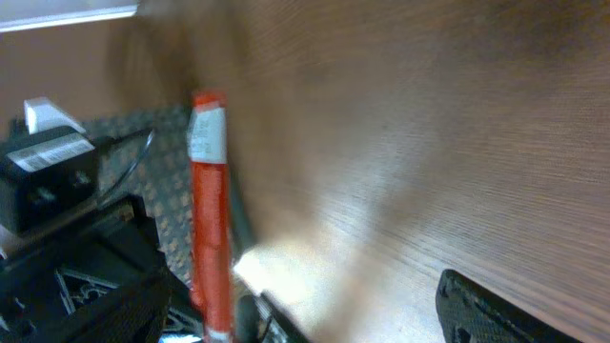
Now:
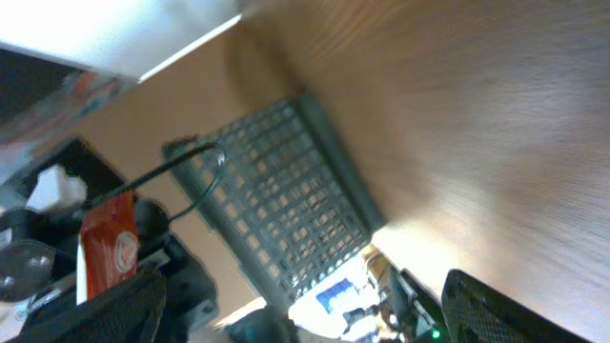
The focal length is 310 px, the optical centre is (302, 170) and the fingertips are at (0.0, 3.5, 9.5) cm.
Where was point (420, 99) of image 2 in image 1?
[327, 131]
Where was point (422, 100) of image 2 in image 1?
[329, 132]
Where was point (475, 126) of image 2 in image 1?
[367, 158]
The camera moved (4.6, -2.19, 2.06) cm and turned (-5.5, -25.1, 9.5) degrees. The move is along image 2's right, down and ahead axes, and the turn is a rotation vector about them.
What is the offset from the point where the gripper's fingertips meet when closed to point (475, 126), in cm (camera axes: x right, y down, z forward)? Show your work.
Same point in image 1: (367, 158)
Lens distortion: small
Corrected for the turn = (367, 158) rotated by (5.5, 25.1, -9.5) degrees = (530, 95)
Shift in x = 530 - 475 = 55 px
Pixels from centre = 530 - 302 = 228 px
Depth = (focal length · move right - pixels from centre · move ahead) / shift = (310 · 4.6 - 228 · 2.06) / 55 = (1426 - 469.68) / 55 = 956.32 / 55 = 17.4 cm
Right of the camera = (x - centre x) · depth / focal length = (475 - 302) · 17.4 / 310 = 9.7 cm
Down from the camera = (y - centre y) · depth / focal length = (126 - 170) · 17.4 / 310 = -2.5 cm
Offset = (right, down, depth) - fingertips = (9.7, -2.5, 17.4) - (0.0, 3.5, 9.5) = (9.7, -6.0, 7.9) cm
Between the fingers? no
